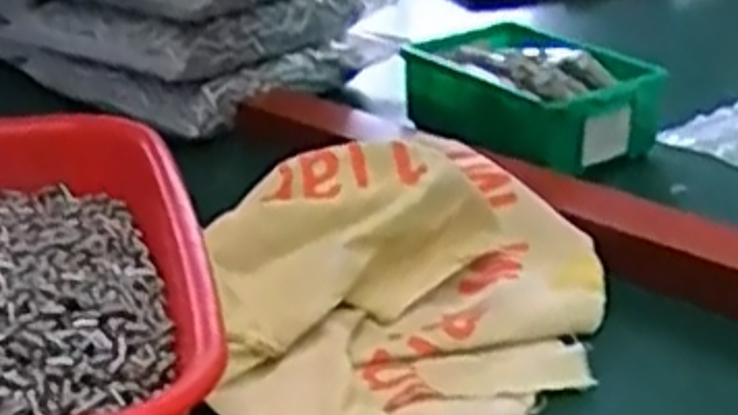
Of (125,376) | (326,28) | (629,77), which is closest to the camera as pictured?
(125,376)

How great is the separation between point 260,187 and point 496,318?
0.122 meters

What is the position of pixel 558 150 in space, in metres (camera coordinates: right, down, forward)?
(0.108, -0.033, 0.695)

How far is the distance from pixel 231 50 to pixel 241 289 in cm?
29.0

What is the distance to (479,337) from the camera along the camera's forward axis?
535mm

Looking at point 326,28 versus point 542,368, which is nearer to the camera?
point 542,368

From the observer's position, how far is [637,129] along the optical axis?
72.6 centimetres

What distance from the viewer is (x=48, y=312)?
18.03 inches

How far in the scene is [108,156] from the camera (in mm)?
610

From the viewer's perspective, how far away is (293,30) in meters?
0.815

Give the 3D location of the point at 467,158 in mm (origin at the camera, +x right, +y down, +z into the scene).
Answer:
(51, -25, 624)

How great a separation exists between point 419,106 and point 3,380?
0.412 m

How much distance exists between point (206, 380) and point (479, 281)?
0.756ft

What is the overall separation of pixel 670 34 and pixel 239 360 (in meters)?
0.741

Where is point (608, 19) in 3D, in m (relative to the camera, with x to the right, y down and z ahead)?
(0.217, -0.170, 1.105)

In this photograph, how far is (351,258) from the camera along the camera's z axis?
1.732 feet

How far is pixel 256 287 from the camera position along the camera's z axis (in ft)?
1.719

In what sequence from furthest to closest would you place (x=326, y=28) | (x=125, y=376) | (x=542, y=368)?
1. (x=326, y=28)
2. (x=542, y=368)
3. (x=125, y=376)

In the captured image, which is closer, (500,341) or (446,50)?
(500,341)

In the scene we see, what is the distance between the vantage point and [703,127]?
2.538 ft

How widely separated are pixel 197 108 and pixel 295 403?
0.318 metres

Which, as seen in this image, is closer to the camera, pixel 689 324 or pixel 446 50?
pixel 689 324

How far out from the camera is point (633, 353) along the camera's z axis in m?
0.523
